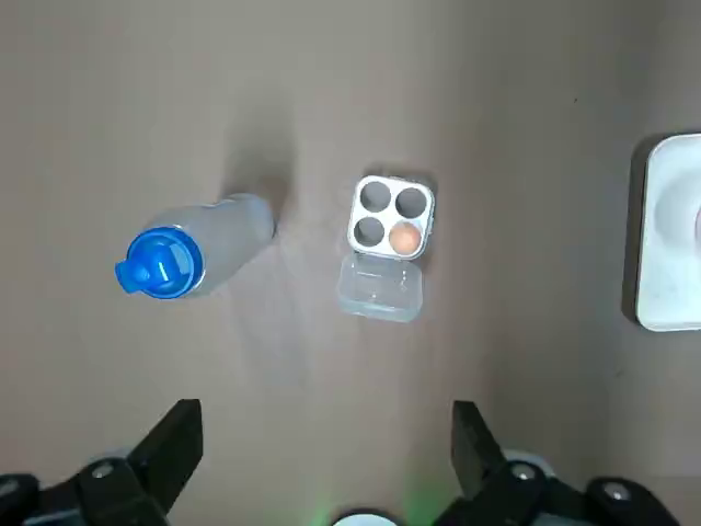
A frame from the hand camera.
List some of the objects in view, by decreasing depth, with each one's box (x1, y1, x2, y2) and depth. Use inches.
white tray: [635, 134, 701, 332]; 23.1 in
egg carton: [347, 175, 435, 260]; 22.4 in
brown egg: [389, 222, 422, 255]; 21.6 in
clear bottle with blue cap: [115, 194, 275, 299]; 14.4 in

